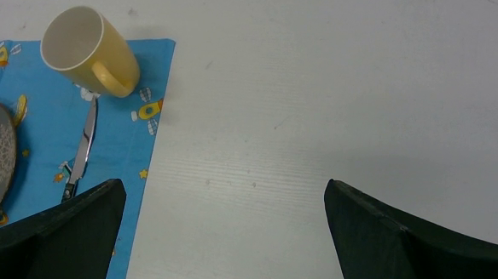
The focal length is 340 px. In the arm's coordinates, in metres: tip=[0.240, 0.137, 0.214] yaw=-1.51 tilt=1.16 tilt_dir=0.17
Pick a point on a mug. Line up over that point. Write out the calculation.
Mug: pixel (83, 47)
Going straight down, the gripper lands at: (277, 216)
Error right in the image ≈ -0.208 m
Error up in the image ≈ 0.196 m
Image right, in the arm's axes = (cos(yaw), sin(yaw)) = (cos(-1.51), sin(-1.51)) = (0.061, -0.998)
Image up, in the arm's axes = (-sin(yaw), cos(yaw)) = (0.998, 0.061)
Move = error right × image right + error up × image up = -0.208 × (0.061, -0.998) + 0.196 × (0.998, 0.061) = (0.183, 0.220) m
Target = tip + move = (0.240, 0.137) + (0.183, 0.220) = (0.423, 0.357) m
Length of the move = √(0.183² + 0.220²) = 0.286 m
Lined up already (within 0.02 m)? 0.286 ≥ 0.02, so no
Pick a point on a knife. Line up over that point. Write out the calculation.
Knife: pixel (85, 142)
Going straight down, the gripper lands at: (277, 216)
Error right in the image ≈ -0.240 m
Error up in the image ≈ 0.098 m
Image right, in the arm's axes = (cos(yaw), sin(yaw)) = (cos(-1.51), sin(-1.51)) = (0.061, -0.998)
Image up, in the arm's axes = (-sin(yaw), cos(yaw)) = (0.998, 0.061)
Move = error right × image right + error up × image up = -0.240 × (0.061, -0.998) + 0.098 × (0.998, 0.061) = (0.083, 0.245) m
Target = tip + move = (0.240, 0.137) + (0.083, 0.245) = (0.323, 0.382) m
Length of the move = √(0.083² + 0.245²) = 0.259 m
Lined up already (within 0.02 m)? 0.259 ≥ 0.02, so no
